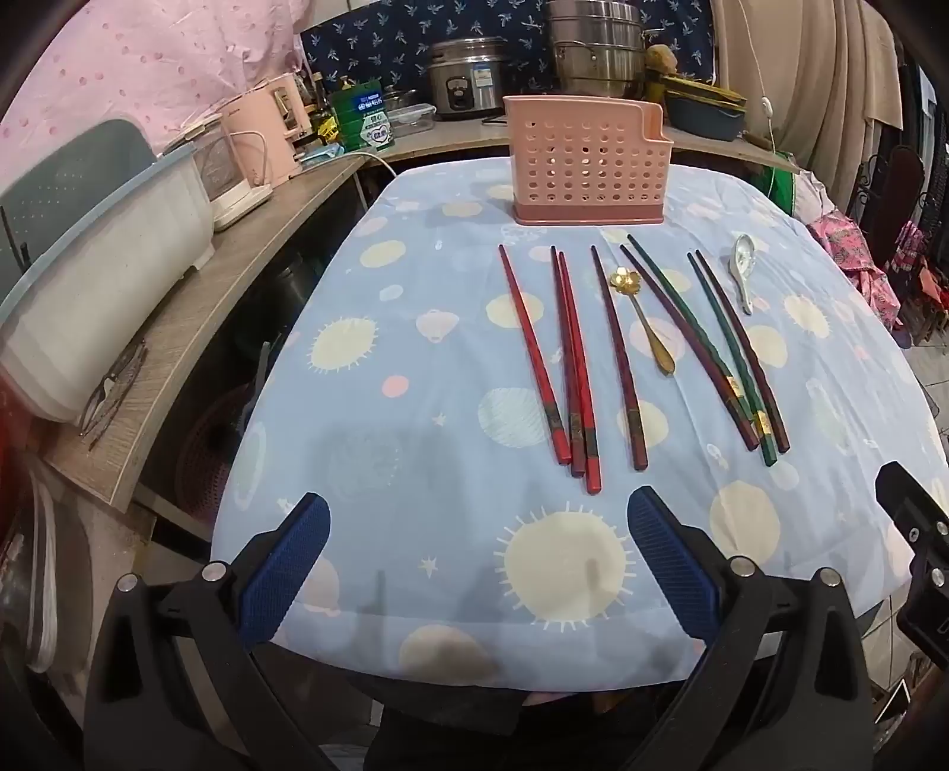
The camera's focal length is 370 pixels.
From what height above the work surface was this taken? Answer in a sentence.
The lens's height over the work surface is 19.1 centimetres.
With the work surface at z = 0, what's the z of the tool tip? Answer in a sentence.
To bring its tips level with the work surface, the hand must descend 6.8 centimetres.
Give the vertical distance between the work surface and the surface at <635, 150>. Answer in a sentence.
Relative to the work surface, the height of the surface at <635, 150> is 8.8 centimetres.
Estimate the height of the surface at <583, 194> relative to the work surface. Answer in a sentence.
The surface at <583, 194> is 3.4 centimetres above the work surface.
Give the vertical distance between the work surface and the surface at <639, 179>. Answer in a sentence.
Relative to the work surface, the height of the surface at <639, 179> is 5.2 centimetres.
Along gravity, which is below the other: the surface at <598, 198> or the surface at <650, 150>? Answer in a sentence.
The one that's lower is the surface at <598, 198>.
